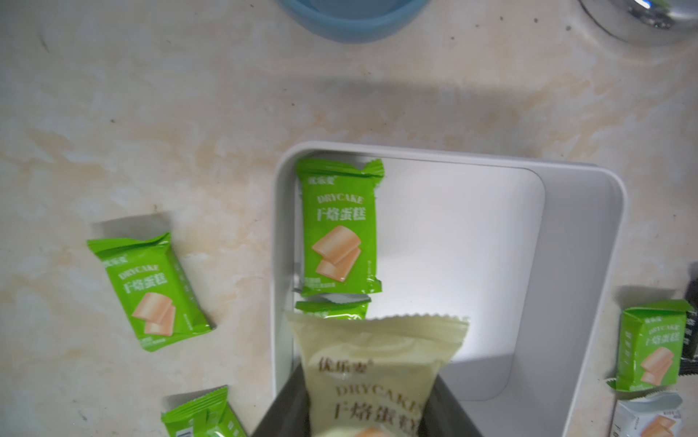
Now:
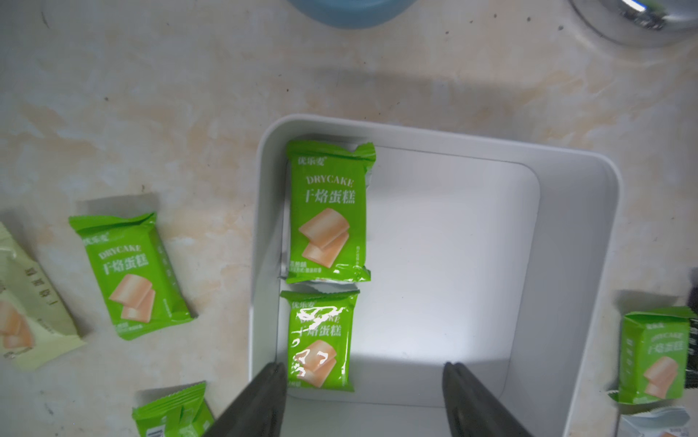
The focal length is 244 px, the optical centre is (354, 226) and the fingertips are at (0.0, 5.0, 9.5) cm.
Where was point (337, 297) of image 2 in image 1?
[350, 306]
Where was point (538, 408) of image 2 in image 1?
[542, 400]
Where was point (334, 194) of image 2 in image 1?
[345, 211]
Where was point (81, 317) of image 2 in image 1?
[105, 332]
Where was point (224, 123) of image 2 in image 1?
[231, 140]
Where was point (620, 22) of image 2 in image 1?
[628, 20]
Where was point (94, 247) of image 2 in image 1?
[114, 268]
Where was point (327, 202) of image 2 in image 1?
[338, 219]
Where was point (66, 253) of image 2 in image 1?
[86, 273]
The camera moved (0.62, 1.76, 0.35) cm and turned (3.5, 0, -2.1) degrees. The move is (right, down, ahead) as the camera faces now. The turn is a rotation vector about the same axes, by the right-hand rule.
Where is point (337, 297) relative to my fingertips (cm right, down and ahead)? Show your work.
In image 1: (350, 306)
Lens distortion: small
Without the rotation = (350, 306) rotated by (-3.5, 0, 2.1) degrees = (347, 323)
Shift in y = 323 − 297 = 26 px
Pixels from centre = 323 − 226 = 97 px
Depth = (focal length × move down − pixels from centre × move ahead) / shift = (244 × 1.76 − 97 × 0.35) / 26 = (429.44 − 33.95) / 26 = 395.49 / 26 = 15.2 cm
Right of the camera ≈ -1.0 cm
Down from the camera ≈ 4.1 cm
Offset = (right, down, depth) − fingertips = (-1.0, 4.1, 15.2) − (0.0, 5.0, 9.5) = (-1.0, -0.9, 5.7) cm
Would the fingertips close on that exact spot? no
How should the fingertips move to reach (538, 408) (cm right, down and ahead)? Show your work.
In image 1: (542, 400)
Lens distortion: small
Without the rotation = (542, 400) rotated by (-3.5, 0, 2.1) degrees = (544, 431)
Shift in y = 431 − 408 = 23 px
Pixels from centre = 431 − 226 = 205 px
Depth = (focal length × move down − pixels from centre × move ahead) / shift = (244 × 1.76 − 205 × 0.35) / 23 = (429.44 − 71.75) / 23 = 357.69 / 23 = 15.6 cm
Right of the camera ≈ 11.8 cm
Down from the camera ≈ 10.9 cm
Offset = (right, down, depth) − fingertips = (11.8, 10.9, 15.6) − (0.0, 5.0, 9.5) = (11.8, 5.9, 6.1) cm
Would the fingertips close on that exact spot? no
